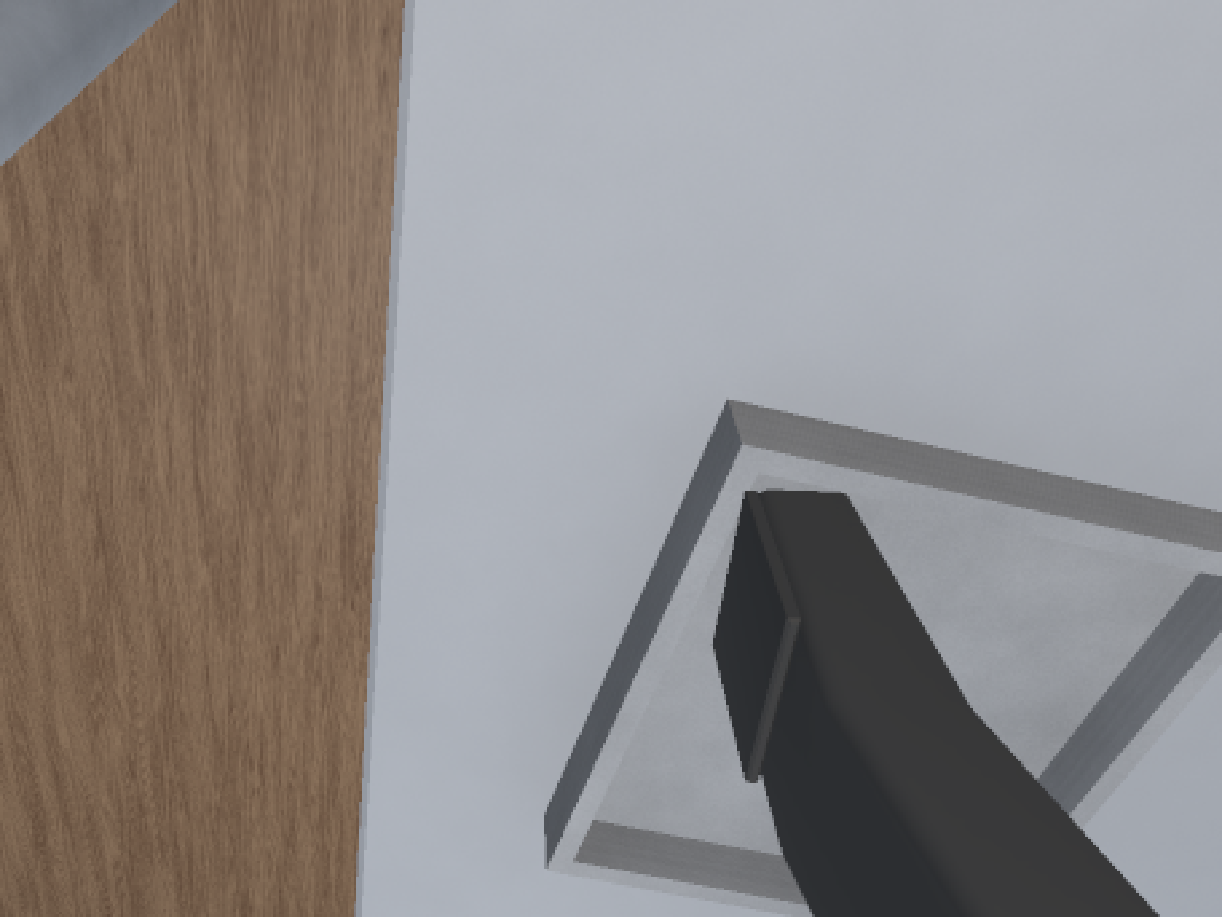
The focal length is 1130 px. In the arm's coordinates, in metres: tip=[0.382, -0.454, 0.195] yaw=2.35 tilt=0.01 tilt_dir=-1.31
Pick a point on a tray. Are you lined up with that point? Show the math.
Tray: pixel (984, 599)
Where the gripper would land: (419, 115)
Gap right in the image: about 0.131 m
Gap up in the image: about -0.105 m
Image right, in the arm's axes = (cos(yaw), sin(yaw)) = (cos(2.35), sin(2.35)) = (-0.703, 0.711)
Image up, in the arm's axes = (-sin(yaw), cos(yaw)) = (-0.711, -0.703)
Move = gap right * image right + gap up * image up = 0.131 * (-0.703, 0.711) + (-0.105) * (-0.711, -0.703) = (-0.017, 0.167) m
Target = tip + move = (0.382, -0.454) + (-0.017, 0.167) = (0.365, -0.287) m
Length of the move = sqrt((-0.017)^2 + 0.167^2) = 0.168 m
Lined up (within 0.02 m)? 0.168 >= 0.02, so no
